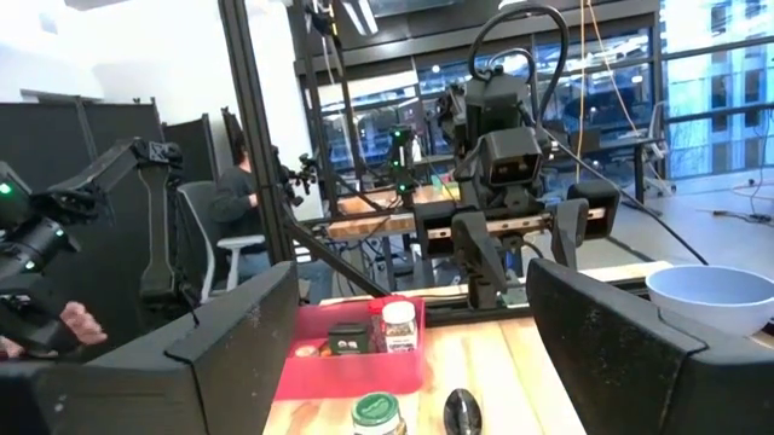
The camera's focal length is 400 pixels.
[request] First claim: the green-lidded spice jar located at (382, 415) is closer to the camera than the small spice jar located at (399, 313). Second claim: the small spice jar located at (399, 313) is closer to the camera than the green-lidded spice jar located at (382, 415). Which should be accepted, the second claim or the first claim?
[reply] the first claim
[request] Calling sorted(objects, key=lambda o: o.y) on pixel coordinates with y pointing down, which is last, the green-lidded spice jar located at (382, 415) or the small spice jar located at (399, 313)?
[reply] the green-lidded spice jar
